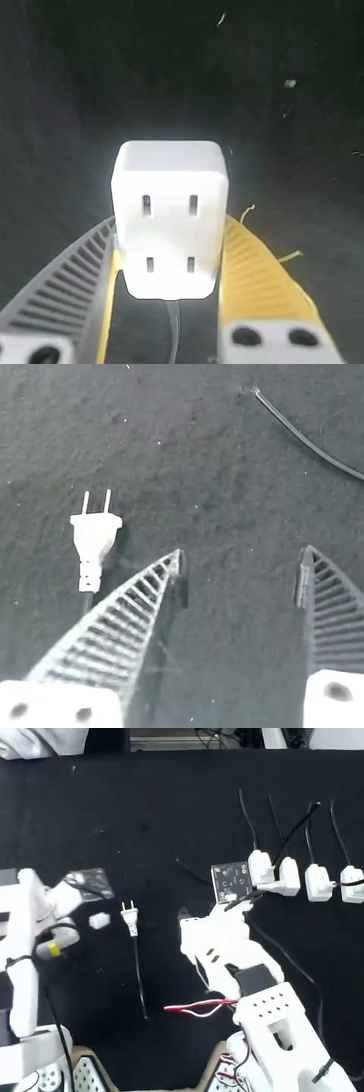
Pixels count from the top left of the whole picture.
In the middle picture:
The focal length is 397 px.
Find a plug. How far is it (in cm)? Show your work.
Position in the image: (96, 536)
Opposite edges: (74, 544), (115, 538)
Size in pixels = sqrt((115 - 74)^2 + (544 - 538)^2) = 41 px
True size ≈ 2.0 cm
Depth = focal length * true size / size in pixels = 397 * 2.0 / 41 = 19.4 cm
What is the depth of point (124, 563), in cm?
20.1
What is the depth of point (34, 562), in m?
0.21
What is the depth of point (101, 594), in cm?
19.7
